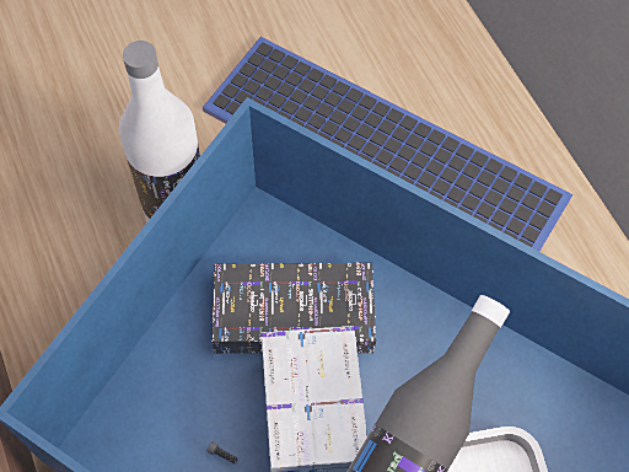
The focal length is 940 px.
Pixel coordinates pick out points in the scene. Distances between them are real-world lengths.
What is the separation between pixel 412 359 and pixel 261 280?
183 mm

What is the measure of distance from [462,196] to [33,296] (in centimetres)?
50.4

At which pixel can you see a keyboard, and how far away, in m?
(393, 141), 1.127 m

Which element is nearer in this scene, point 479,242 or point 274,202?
point 479,242

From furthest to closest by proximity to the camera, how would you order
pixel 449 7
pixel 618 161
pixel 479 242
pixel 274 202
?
pixel 618 161 → pixel 449 7 → pixel 274 202 → pixel 479 242

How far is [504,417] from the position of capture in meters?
0.992

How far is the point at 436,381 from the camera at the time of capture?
84.1 centimetres

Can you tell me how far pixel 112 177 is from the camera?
1.119 meters

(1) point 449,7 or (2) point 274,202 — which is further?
(1) point 449,7

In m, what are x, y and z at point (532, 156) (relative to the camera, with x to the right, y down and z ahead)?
(0.260, -0.095, 1.140)

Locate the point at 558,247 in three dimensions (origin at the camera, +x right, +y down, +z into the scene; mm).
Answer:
(276, 13, 1086)

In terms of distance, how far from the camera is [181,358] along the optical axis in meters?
1.014

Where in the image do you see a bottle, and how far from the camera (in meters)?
[155,130], 0.895 meters

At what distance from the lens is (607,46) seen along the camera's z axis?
1.578 metres

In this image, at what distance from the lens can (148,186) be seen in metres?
0.970

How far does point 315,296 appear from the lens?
1008 mm

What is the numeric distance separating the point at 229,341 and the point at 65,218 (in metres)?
0.266

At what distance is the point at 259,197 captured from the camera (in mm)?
1106

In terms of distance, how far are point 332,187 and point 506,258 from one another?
0.201m

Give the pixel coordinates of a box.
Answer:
(312,405)
